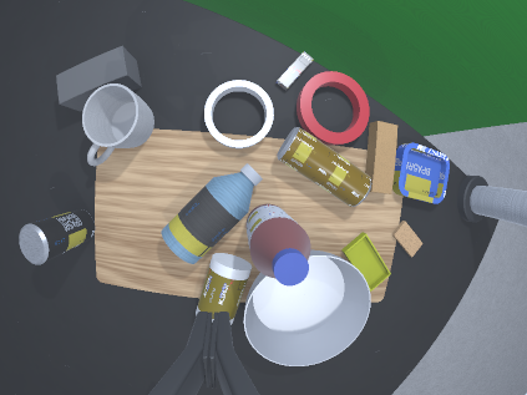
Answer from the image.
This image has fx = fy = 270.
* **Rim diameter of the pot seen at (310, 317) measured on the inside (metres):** 0.18 meters
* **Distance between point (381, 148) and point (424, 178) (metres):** 0.11 meters
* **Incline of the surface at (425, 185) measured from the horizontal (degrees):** 0 deg
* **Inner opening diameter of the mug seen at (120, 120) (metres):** 0.07 meters
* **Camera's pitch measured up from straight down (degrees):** 8 deg
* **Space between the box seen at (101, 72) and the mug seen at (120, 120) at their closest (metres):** 0.01 meters
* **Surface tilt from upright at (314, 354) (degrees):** 7 deg
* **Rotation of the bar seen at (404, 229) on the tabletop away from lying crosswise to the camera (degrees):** 43 deg
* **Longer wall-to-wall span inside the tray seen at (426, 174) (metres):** 0.09 meters
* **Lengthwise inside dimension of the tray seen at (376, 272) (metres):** 0.09 meters
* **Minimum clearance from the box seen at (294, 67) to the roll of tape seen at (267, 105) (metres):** 0.03 meters
